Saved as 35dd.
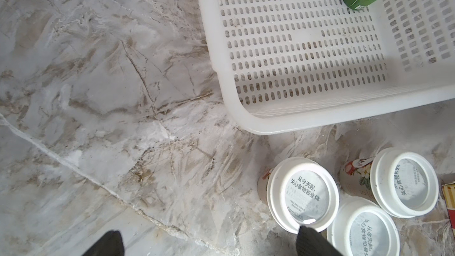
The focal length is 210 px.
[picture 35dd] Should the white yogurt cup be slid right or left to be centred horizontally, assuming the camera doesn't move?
left
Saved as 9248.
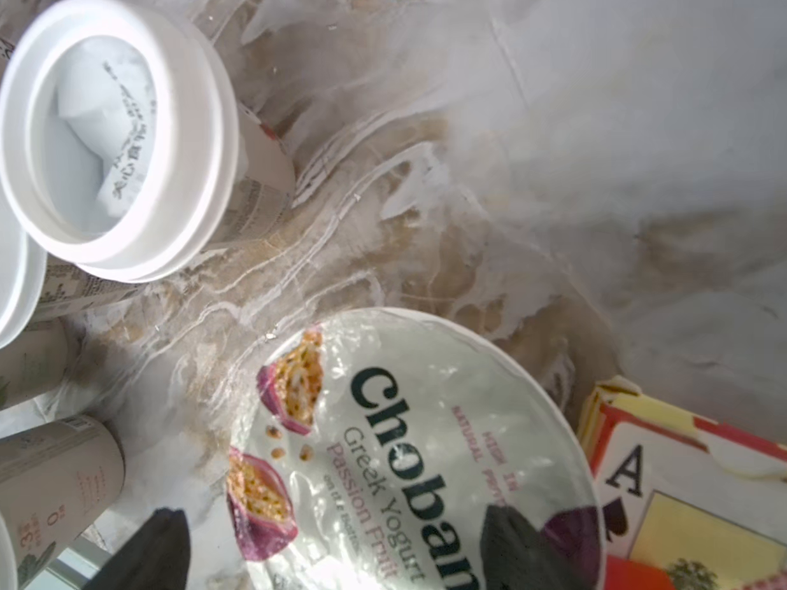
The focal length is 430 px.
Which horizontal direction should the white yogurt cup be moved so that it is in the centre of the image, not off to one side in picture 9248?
right
